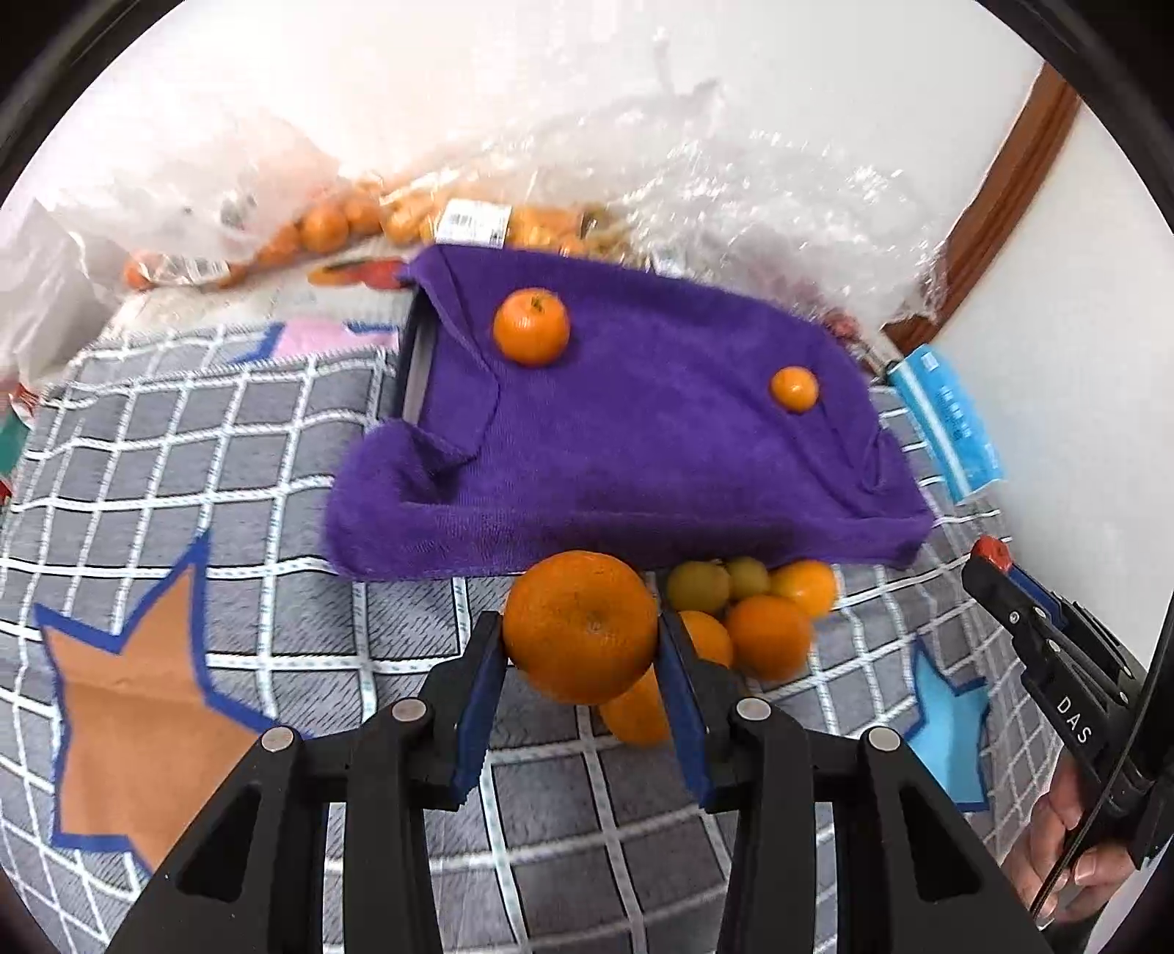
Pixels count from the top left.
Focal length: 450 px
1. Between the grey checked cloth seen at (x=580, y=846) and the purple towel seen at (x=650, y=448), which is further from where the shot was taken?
The purple towel sits farther back.
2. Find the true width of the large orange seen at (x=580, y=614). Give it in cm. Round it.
Best guess: 4 cm.
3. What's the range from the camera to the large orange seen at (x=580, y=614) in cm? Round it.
It's 10 cm away.
